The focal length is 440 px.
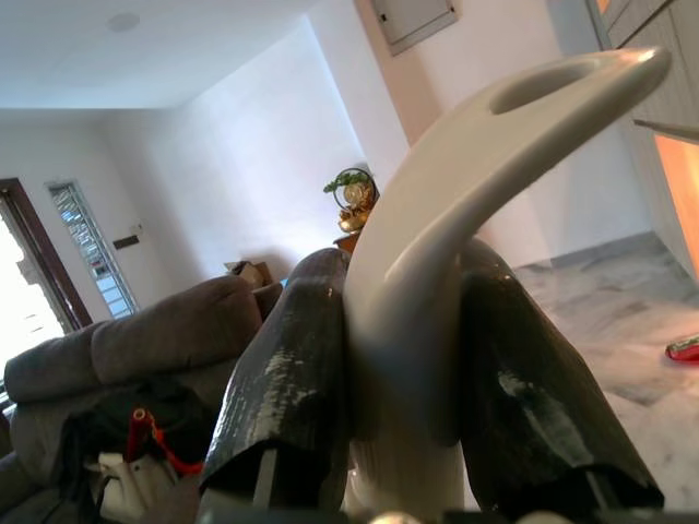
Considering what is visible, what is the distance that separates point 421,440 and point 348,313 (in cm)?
2.4

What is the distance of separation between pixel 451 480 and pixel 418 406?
0.017m

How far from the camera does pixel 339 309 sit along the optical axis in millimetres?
72

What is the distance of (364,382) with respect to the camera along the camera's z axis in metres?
0.070

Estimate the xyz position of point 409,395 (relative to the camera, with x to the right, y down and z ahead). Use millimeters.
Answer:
(9, 22, 69)

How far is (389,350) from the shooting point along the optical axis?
66 millimetres

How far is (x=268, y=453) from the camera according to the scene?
8.2 cm

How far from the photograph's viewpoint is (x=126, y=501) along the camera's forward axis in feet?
3.383

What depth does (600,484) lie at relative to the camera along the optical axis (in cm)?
7.0

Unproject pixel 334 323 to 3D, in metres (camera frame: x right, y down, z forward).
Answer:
(-0.002, 0.010, 0.069)

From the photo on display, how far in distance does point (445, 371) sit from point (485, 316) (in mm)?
12

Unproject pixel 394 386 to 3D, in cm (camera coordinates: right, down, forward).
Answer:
(0.7, 2.0, 6.9)

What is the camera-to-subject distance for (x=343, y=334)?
70 millimetres

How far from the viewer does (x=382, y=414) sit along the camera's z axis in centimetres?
7.1

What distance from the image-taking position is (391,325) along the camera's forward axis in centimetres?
6.4
